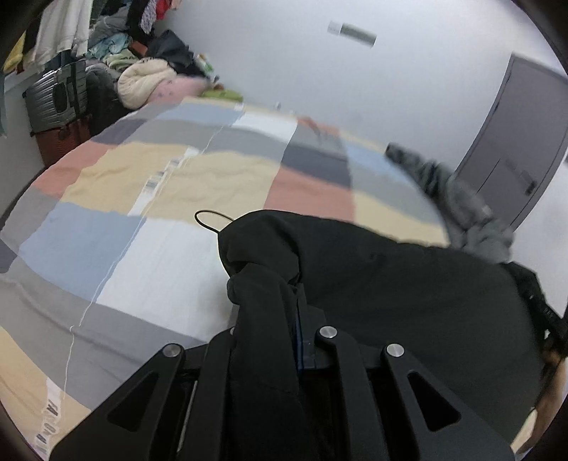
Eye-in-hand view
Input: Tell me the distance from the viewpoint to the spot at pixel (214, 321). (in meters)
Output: about 0.228 meters
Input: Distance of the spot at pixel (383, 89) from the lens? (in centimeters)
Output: about 122.6 centimeters
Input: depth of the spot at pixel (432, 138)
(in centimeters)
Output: about 139.8 centimeters
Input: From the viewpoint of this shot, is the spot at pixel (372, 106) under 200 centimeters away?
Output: yes
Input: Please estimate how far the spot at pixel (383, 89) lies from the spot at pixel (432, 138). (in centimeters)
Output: about 60.9 centimeters
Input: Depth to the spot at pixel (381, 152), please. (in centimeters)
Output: about 70.6 centimeters
